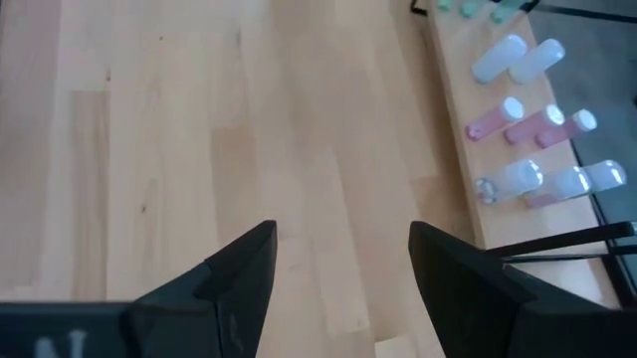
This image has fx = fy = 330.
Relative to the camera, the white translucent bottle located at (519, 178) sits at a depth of 12.9 inches.
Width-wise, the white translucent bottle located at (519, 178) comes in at 1.3 inches.
